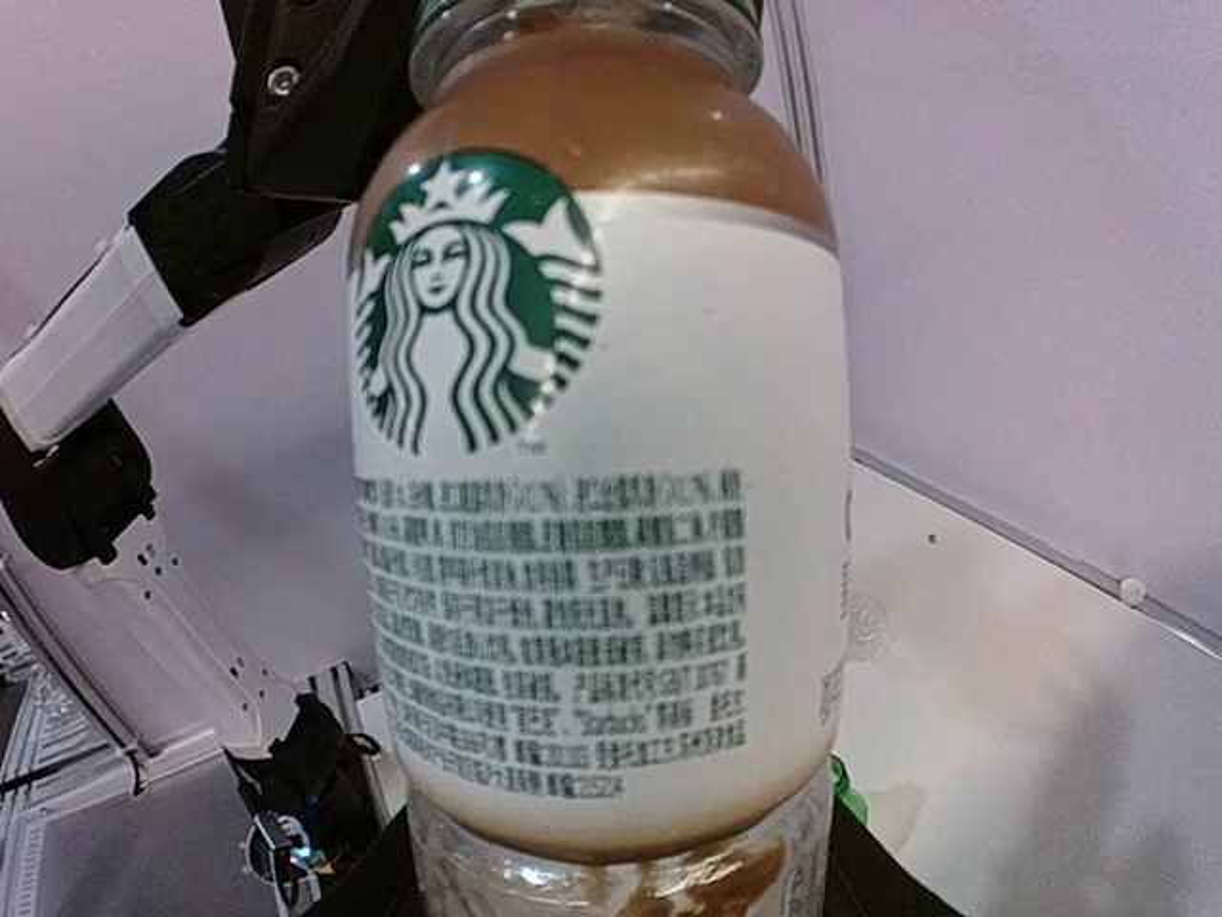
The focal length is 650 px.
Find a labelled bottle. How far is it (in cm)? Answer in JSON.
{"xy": [600, 381], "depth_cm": 4.5}
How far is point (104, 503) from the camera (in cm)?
32.1
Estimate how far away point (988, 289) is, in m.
0.601
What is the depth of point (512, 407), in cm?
4.5
